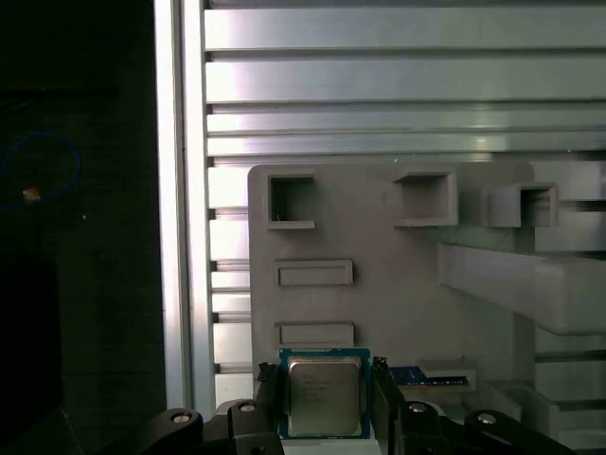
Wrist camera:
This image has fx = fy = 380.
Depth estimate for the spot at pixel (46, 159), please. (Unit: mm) 1105 millimeters
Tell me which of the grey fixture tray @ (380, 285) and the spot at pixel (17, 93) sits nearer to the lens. the grey fixture tray @ (380, 285)
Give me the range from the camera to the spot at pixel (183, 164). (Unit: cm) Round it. 29 centimeters
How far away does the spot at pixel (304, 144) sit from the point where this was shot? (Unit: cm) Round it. 29 centimeters
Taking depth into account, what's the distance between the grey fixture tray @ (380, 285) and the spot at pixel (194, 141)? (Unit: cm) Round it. 18 centimeters
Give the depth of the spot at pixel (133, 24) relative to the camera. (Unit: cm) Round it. 109 centimeters
